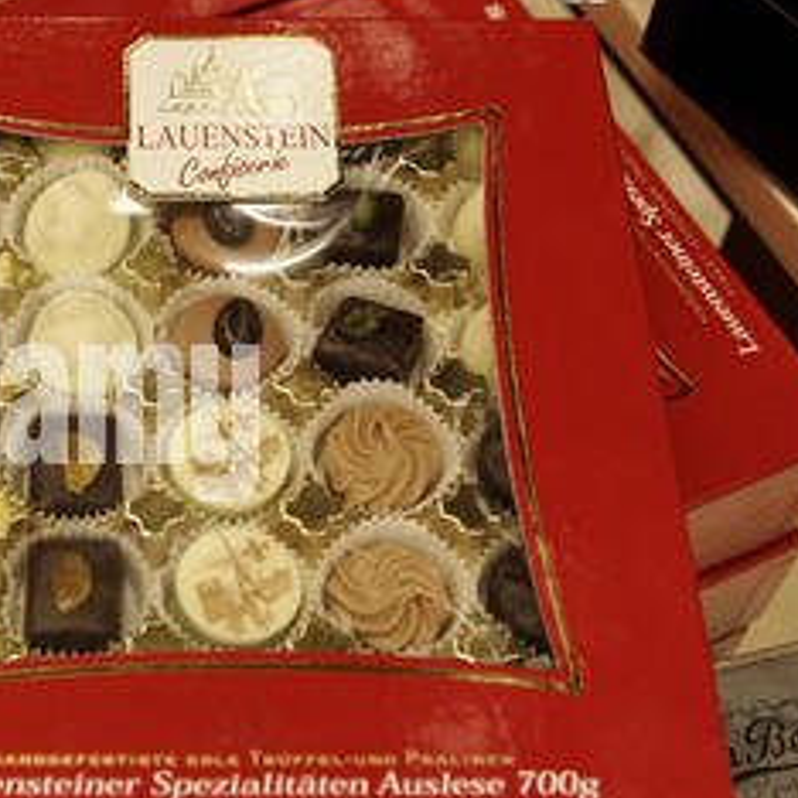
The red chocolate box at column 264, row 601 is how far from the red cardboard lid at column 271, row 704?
Approximately 4.7cm.
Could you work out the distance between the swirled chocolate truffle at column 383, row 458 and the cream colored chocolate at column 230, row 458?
I get 4.0cm.
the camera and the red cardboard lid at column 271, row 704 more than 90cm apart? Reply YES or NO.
NO
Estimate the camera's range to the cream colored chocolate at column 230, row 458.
57.3cm from the camera.
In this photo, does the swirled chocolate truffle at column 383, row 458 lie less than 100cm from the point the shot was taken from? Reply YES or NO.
YES
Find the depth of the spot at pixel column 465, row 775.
Around 50.3cm.
